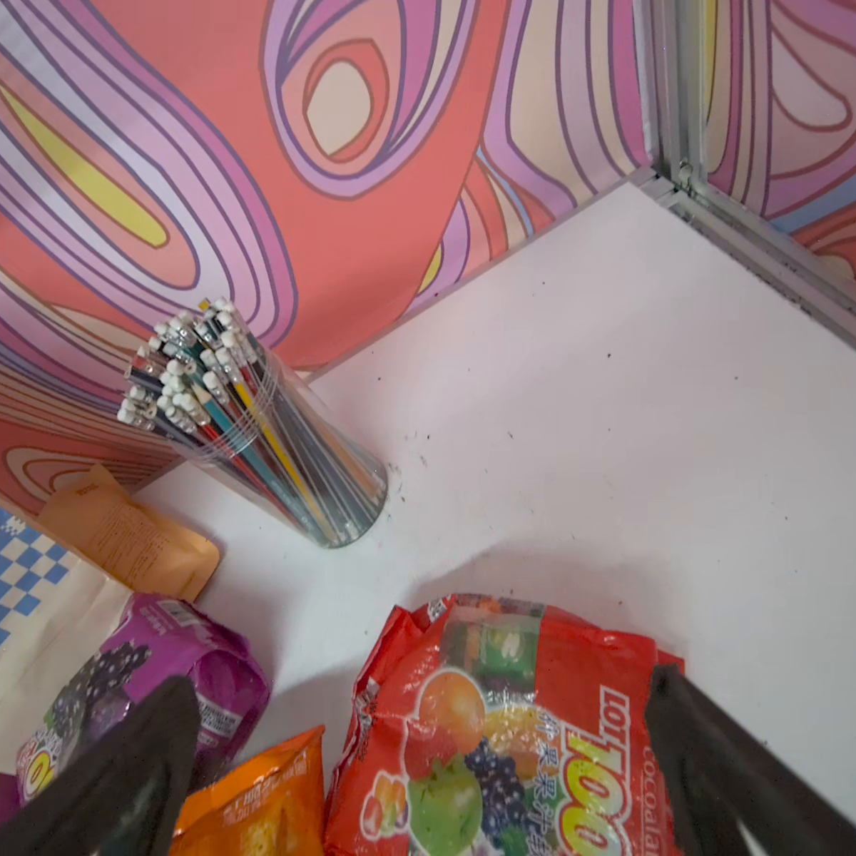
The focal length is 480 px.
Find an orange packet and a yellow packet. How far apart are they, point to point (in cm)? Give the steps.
Orange packet: pixel (259, 812), depth ≈ 22.9 cm
Yellow packet: pixel (140, 545), depth ≈ 47.0 cm
Offset across the image ≈ 20.5 cm
Depth offset = 47.0 - 22.9 = 24.1 cm
Distance = sqrt(offset across the image^2 + depth offset^2) = sqrt(20.5^2 + 24.1^2) = 31.6 cm
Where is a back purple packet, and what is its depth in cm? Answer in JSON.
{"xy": [164, 643], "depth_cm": 31.5}
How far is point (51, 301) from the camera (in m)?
0.446
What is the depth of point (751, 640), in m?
0.241
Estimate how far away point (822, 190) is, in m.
0.347
